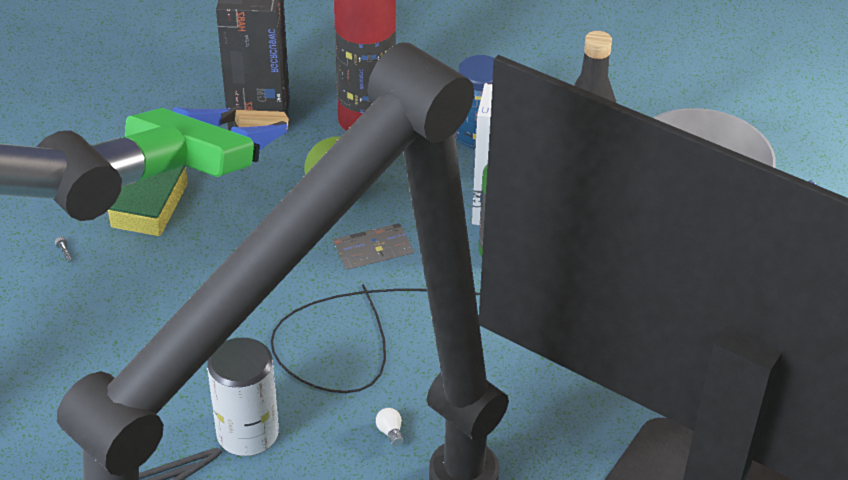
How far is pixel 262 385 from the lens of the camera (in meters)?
1.534

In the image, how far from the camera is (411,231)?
184.7 centimetres

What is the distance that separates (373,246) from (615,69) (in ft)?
1.546

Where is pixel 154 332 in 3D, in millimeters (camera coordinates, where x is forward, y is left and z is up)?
(1726, 306, -105)

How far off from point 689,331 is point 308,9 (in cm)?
95.4

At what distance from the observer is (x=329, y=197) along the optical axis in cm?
112.4

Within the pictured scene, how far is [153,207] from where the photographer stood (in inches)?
71.59

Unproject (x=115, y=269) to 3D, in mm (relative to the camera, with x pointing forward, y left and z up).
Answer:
(1795, 364, -35)

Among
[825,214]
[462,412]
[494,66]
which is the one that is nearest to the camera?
[825,214]

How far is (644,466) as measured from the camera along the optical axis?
159.1 cm

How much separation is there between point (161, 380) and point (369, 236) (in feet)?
2.401

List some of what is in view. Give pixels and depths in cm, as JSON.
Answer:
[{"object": "bulb", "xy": [390, 425], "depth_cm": 161.0}]

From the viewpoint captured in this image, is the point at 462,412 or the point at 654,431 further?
the point at 654,431

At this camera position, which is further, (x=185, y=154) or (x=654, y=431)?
(x=654, y=431)

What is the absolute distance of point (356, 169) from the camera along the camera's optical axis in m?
1.124

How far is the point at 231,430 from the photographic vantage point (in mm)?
1573

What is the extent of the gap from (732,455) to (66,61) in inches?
43.26

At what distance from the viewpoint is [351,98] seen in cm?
193.0
